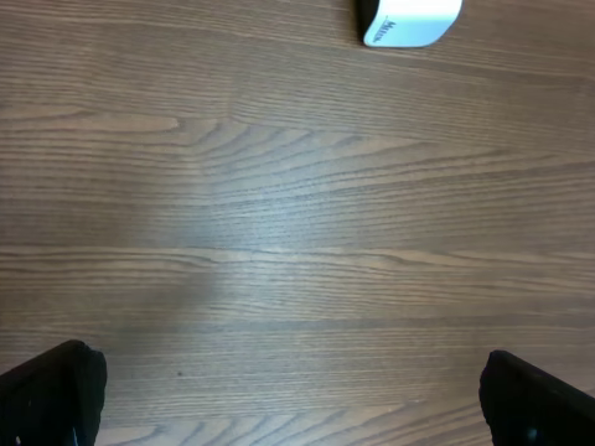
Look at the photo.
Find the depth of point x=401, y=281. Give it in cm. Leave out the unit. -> 43.3
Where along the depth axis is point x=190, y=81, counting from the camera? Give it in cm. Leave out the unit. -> 38.4
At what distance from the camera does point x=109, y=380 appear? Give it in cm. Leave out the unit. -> 35.5
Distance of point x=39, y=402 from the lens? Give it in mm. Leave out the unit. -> 75
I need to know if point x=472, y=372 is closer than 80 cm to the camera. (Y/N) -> Y
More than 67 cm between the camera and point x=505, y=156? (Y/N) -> N
